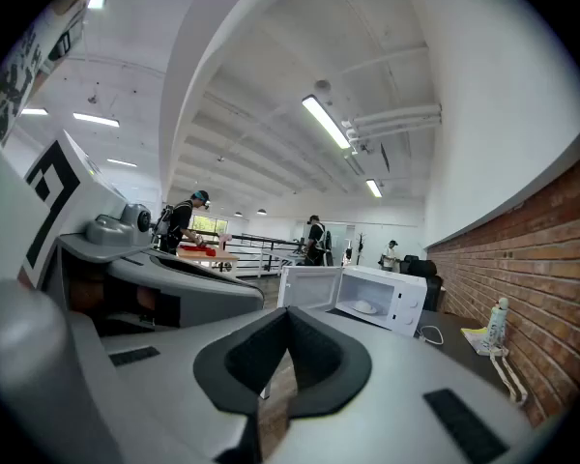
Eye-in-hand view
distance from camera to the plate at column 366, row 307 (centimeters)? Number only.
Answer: 65.6
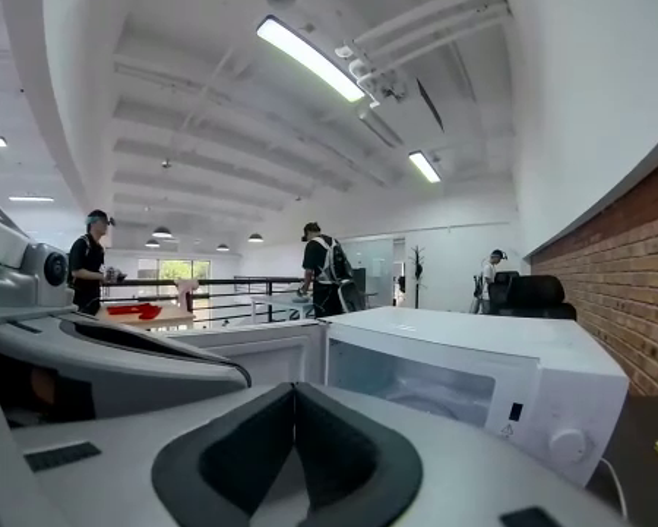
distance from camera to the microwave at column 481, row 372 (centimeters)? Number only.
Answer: 22.7
